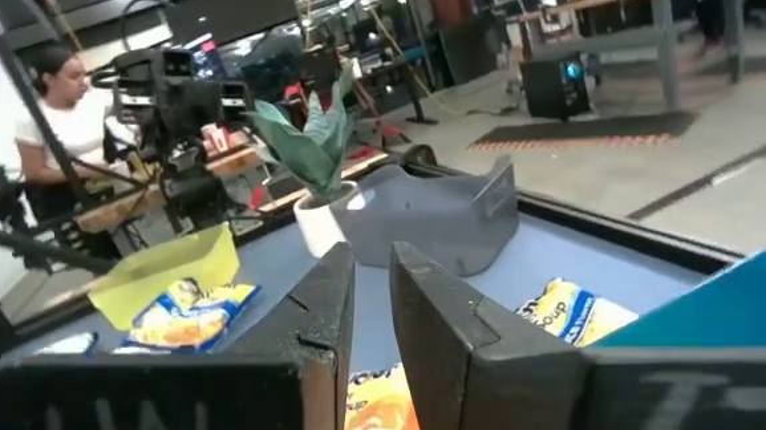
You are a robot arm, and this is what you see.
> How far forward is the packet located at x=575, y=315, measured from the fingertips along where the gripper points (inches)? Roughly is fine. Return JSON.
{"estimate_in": 6}
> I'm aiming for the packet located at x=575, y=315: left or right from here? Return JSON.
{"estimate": "right"}
